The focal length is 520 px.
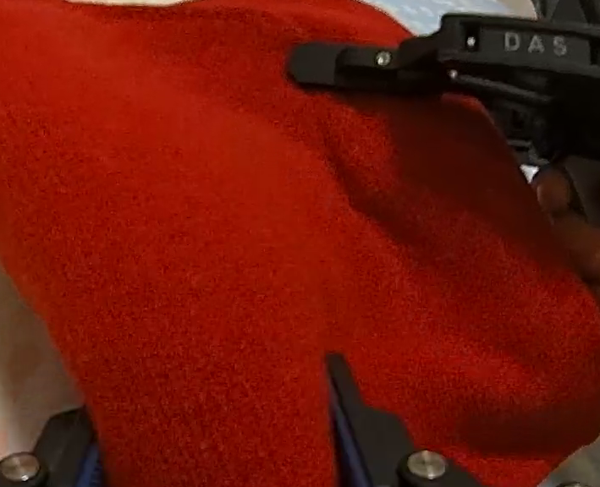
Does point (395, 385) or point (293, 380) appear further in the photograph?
point (395, 385)

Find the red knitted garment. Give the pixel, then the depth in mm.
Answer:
(239, 202), 113 mm

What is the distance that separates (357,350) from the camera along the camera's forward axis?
0.138 metres

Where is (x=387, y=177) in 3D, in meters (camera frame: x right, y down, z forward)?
(0.028, -0.021, 0.160)

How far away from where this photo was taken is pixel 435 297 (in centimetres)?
15.3

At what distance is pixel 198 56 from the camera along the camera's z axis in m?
0.169

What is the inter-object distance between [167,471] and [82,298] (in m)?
0.036

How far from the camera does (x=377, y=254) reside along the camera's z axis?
0.510 feet

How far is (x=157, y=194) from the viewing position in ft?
0.338

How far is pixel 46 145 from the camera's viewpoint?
104 millimetres

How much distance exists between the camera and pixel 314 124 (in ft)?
0.543

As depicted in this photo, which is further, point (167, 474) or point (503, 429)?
point (503, 429)

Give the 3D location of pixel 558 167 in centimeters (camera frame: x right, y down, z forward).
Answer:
(9.3, -2.6, 16.8)

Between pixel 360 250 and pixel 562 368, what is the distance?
73 mm

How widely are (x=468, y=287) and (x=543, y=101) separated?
61 mm

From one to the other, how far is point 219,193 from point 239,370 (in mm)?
41

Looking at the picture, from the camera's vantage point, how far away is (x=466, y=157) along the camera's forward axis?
0.161 metres

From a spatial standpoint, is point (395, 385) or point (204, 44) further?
point (204, 44)
